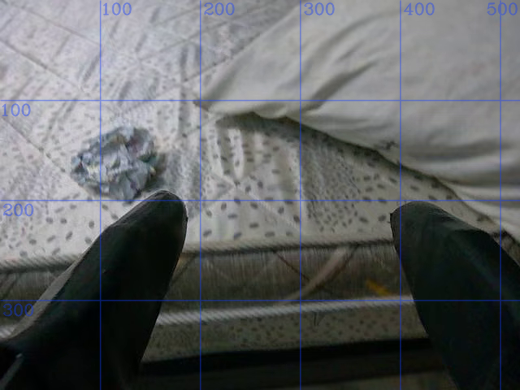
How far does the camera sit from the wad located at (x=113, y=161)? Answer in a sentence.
The depth at the wad located at (x=113, y=161) is 31.7 cm.
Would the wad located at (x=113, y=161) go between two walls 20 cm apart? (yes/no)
yes
